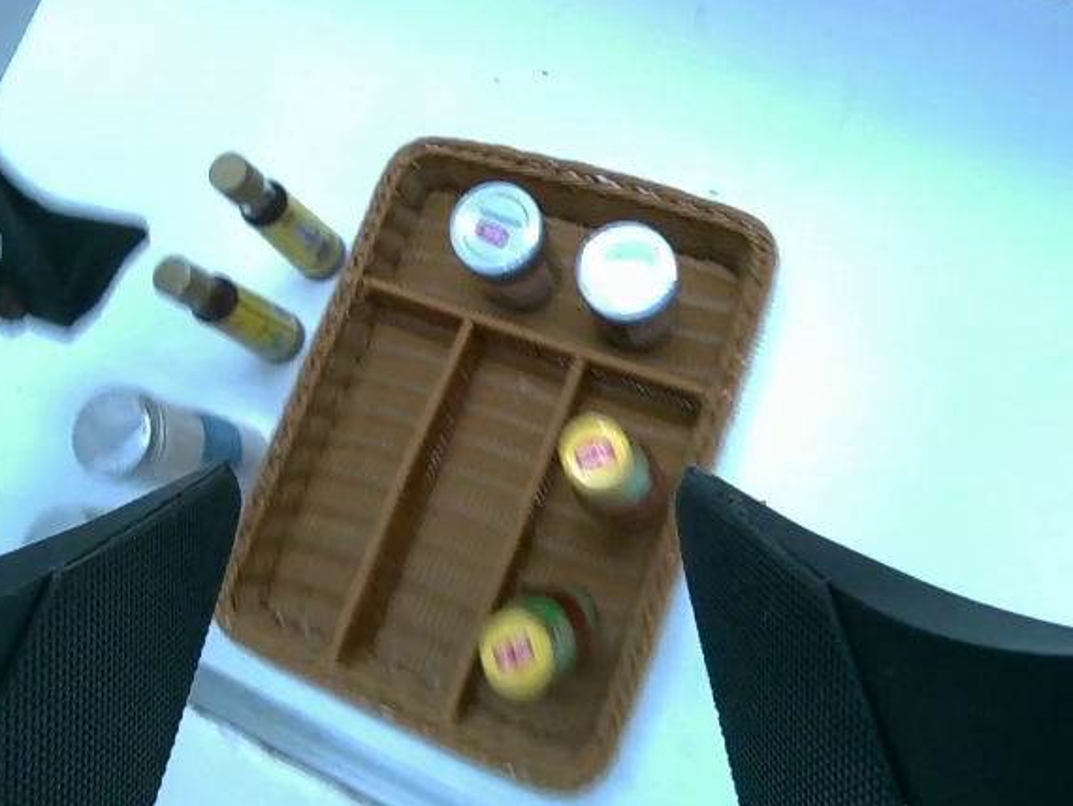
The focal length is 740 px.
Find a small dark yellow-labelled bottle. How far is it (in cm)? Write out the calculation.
Location: (287, 225)
Edge pixels: (260, 232), (293, 196)
Apparent size = sqrt((293 - 260)^2 + (232 - 196)^2) = 49 px
True size: about 3.5 cm
Distance from the camera = focal length * true size / apparent size = 740 * 3.5 / 49 = 52.9 cm
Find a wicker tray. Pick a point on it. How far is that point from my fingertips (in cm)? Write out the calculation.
Where the fingertips would meet: at (454, 479), depth: about 14.9 cm
Wicker tray: at (413, 498), depth: about 53.3 cm
Forward = object depth - fingertip depth = 53.3 - 14.9 = 38.4 cm
Right of the fingertips: about -4.6 cm
Down from the fingertips: about 5.6 cm
Total distance = sqrt(forward^2 + right^2 + down^2) = sqrt(38.4^2 + (-4.6)^2 + 5.6^2) = 39.1 cm
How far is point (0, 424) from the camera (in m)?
0.66
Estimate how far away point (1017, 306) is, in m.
0.50
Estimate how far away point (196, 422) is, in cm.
50.9
